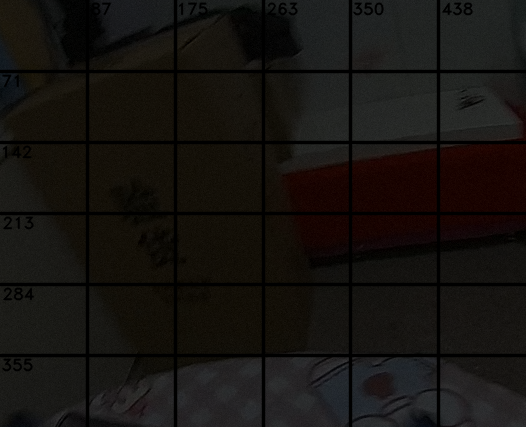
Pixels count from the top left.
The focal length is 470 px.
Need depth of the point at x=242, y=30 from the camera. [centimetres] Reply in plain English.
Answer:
The image puts the point at x=242, y=30 at a depth of 113.3 centimeters.
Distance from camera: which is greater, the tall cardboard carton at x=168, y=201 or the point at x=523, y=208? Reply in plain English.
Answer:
Of the tall cardboard carton at x=168, y=201 and the point at x=523, y=208, the one farther from the camera is the point at x=523, y=208.
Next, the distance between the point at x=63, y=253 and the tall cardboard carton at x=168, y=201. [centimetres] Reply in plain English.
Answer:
From the point at x=63, y=253 to the tall cardboard carton at x=168, y=201 it is 30.7 centimeters.
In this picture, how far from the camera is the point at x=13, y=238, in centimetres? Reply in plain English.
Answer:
The distance between the lens and the point at x=13, y=238 is 88.7 centimeters.
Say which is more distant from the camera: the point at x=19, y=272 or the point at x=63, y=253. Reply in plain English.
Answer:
Of the point at x=19, y=272 and the point at x=63, y=253, the camera is farther from the point at x=63, y=253.
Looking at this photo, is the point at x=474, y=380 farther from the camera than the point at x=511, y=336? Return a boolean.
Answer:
False
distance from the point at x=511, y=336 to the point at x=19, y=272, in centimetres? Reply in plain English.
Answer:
The point at x=19, y=272 lies at a distance from the point at x=511, y=336 of about 116.4 centimeters.
